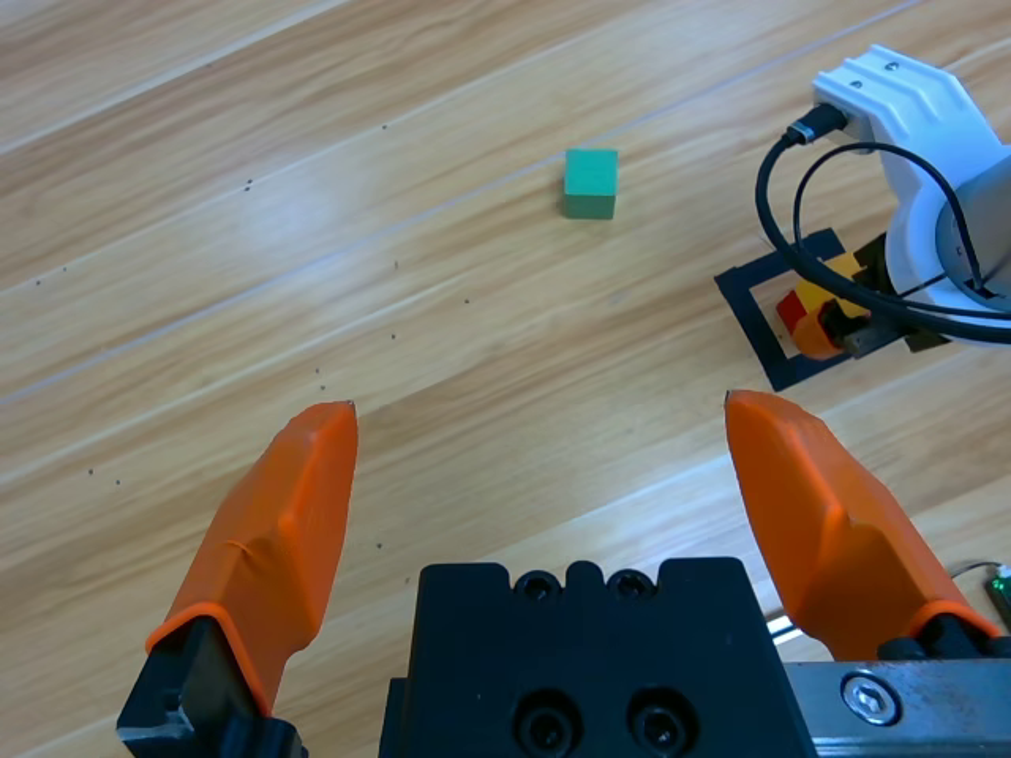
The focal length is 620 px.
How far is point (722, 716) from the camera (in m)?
0.063
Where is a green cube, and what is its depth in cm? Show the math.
Position in the image: (591, 169)
Endpoints: (590, 150), (590, 218)
Size in pixels = 218 − 150 = 68 px
Actual size ≈ 5.3 cm
Depth = focal length × actual size ÷ size in pixels = 620 × 5.3 ÷ 68 = 48.3 cm
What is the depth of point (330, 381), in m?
0.512
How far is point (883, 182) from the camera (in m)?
0.496
